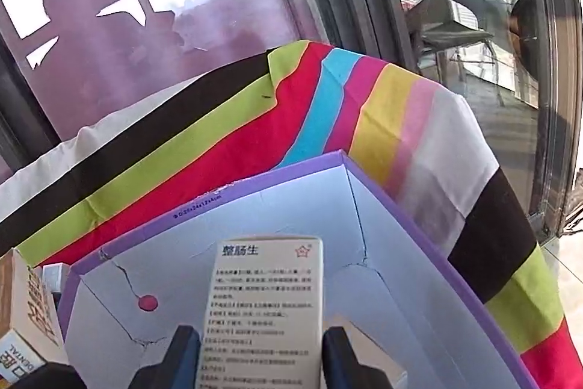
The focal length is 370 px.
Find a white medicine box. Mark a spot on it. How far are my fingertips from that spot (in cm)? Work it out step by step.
Where the fingertips would meet: pixel (265, 346), depth ≈ 12.9 cm
White medicine box: pixel (264, 332), depth ≈ 11.4 cm
Ahead = object depth - fingertip depth = 11.4 - 12.9 = -1.5 cm
Right of the fingertips ≈ -0.1 cm
Down from the fingertips ≈ -0.9 cm
Distance = sqrt(ahead^2 + right^2 + down^2) = sqrt((-1.5)^2 + (-0.1)^2 + (-0.9)^2) = 1.8 cm
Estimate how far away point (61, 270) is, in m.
0.426
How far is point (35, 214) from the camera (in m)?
0.451
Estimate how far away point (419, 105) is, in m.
0.209
